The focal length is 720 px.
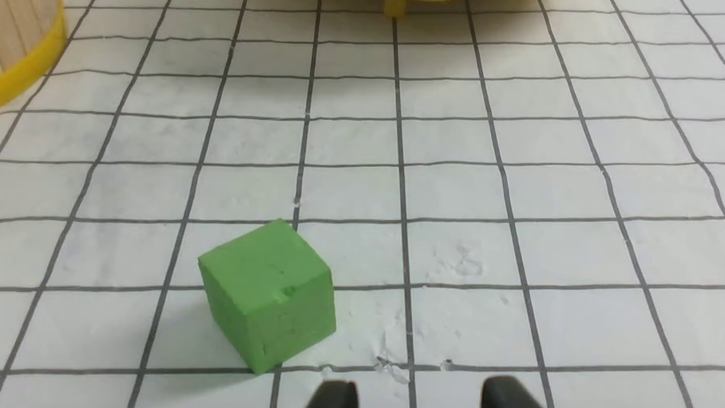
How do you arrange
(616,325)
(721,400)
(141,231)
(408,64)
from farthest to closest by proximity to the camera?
(408,64), (141,231), (616,325), (721,400)

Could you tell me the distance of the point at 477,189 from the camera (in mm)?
323

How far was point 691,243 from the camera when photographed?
29.4cm

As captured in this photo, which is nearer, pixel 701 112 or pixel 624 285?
pixel 624 285

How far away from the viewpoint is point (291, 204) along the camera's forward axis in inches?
12.39

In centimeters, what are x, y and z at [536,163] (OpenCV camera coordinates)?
(8.1, -1.9, 33.7)

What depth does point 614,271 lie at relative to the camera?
0.924 ft

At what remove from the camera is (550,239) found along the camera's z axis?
0.971ft

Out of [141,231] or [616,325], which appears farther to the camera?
[141,231]

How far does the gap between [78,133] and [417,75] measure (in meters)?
0.177

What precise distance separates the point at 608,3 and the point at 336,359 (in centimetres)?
33.2

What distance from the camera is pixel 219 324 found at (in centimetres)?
25.7

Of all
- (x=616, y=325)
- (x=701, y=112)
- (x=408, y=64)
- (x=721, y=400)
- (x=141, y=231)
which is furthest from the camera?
(x=408, y=64)

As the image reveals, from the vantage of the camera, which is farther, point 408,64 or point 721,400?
point 408,64

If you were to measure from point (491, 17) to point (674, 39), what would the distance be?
108mm

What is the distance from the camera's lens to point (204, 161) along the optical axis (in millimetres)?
340

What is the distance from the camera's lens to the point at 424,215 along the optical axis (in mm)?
308

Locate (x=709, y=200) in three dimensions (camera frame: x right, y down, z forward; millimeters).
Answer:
(152, -2, 315)

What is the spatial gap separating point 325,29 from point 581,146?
176mm

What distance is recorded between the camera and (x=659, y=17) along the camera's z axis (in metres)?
0.455

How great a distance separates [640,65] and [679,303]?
186 millimetres

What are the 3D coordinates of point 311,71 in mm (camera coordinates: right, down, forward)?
(-28, -73, 404)

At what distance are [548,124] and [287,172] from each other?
13.3 centimetres
